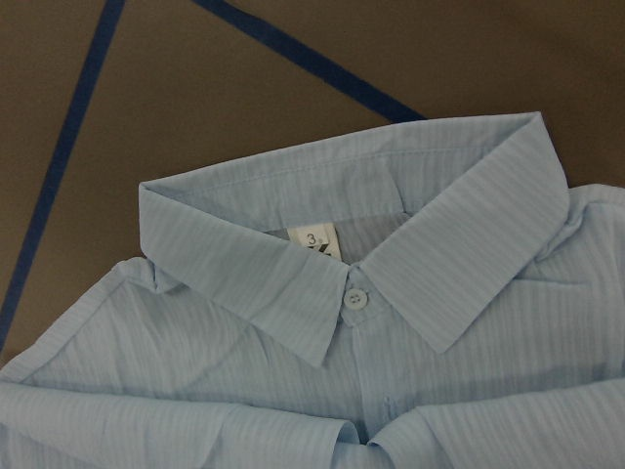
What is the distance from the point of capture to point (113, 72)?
0.788ft

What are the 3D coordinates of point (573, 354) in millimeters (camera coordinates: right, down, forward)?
(129, 60, 224)

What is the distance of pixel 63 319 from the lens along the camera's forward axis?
0.28m

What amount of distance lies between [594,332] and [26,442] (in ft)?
1.21

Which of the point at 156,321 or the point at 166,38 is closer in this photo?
the point at 166,38

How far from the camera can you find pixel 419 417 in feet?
0.77

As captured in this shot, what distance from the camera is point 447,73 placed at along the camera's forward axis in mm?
206

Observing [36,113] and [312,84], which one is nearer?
[312,84]

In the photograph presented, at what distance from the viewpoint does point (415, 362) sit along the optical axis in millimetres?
244

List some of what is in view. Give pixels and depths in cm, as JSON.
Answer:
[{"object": "white button", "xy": [355, 299], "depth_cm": 24.1}, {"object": "neck tag", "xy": [312, 240], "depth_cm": 24.0}, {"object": "collar", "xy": [439, 264], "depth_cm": 22.8}]

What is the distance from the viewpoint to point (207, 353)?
0.27m

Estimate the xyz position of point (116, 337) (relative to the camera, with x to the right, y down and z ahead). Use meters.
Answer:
(-0.122, 0.065, 0.280)

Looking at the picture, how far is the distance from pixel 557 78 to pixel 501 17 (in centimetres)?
3.6

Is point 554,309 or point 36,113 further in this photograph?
point 36,113

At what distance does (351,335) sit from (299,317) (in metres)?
0.03

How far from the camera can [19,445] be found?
1.048 feet

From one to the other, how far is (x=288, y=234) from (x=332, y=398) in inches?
3.92

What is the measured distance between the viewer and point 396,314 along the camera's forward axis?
9.43 inches
